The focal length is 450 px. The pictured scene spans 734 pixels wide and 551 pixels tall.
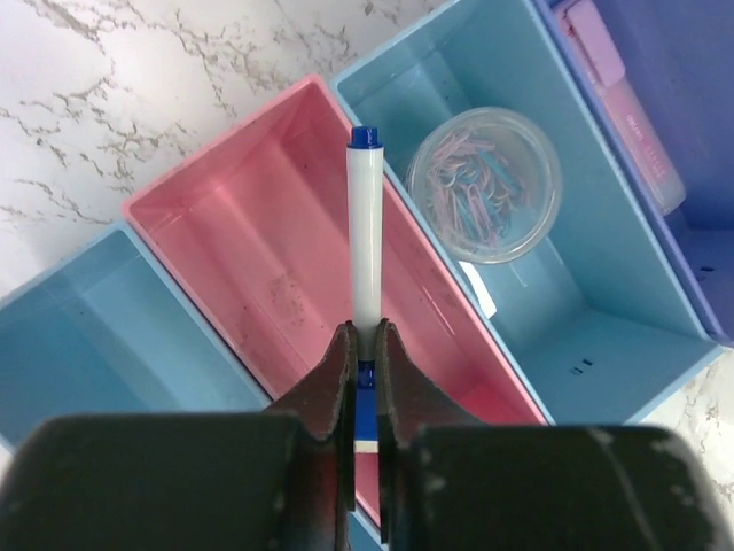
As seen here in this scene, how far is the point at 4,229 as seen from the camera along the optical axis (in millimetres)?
194

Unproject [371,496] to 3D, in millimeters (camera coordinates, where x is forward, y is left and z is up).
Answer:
(171, 1, -84)

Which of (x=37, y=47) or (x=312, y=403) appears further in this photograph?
(x=37, y=47)

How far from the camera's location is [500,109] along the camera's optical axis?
0.553ft

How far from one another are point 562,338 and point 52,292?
0.756ft

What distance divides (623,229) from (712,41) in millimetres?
84

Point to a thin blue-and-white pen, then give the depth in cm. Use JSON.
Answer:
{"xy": [366, 230], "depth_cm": 11.9}

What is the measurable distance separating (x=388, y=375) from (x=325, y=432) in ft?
0.10

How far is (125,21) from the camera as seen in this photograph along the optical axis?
0.19 metres

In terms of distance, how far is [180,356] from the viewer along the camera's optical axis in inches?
8.32

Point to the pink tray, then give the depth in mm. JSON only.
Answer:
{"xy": [252, 264], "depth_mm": 210}

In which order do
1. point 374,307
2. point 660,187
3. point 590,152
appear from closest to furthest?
point 374,307 → point 590,152 → point 660,187

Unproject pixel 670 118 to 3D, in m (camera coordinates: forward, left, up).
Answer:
(0.217, -0.145, 0.077)

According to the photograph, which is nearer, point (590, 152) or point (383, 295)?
point (590, 152)

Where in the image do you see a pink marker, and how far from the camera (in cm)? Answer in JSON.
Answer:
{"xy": [624, 99], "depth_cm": 21.7}

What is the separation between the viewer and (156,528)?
29 mm

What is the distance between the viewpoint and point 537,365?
0.760 feet

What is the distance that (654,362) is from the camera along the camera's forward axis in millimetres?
187

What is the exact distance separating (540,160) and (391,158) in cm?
7.0

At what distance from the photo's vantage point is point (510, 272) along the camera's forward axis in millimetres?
234
